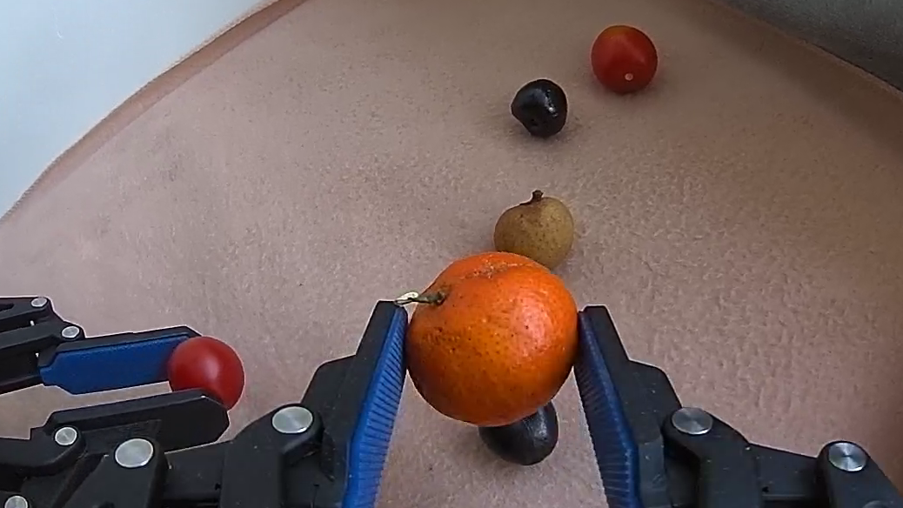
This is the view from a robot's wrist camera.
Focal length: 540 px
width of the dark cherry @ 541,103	2.4 cm
